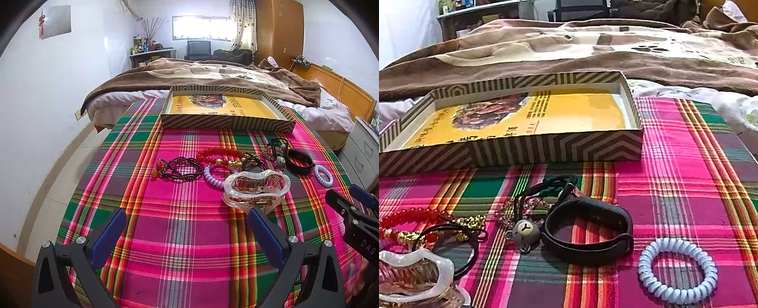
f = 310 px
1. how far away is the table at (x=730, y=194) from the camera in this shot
259 mm
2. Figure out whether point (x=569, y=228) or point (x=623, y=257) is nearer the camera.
point (x=623, y=257)
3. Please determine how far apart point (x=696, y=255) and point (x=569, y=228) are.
98 mm
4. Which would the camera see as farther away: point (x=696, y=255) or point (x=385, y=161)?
point (x=385, y=161)
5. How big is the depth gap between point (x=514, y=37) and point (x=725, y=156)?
956 mm
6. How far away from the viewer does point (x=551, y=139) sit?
305 mm
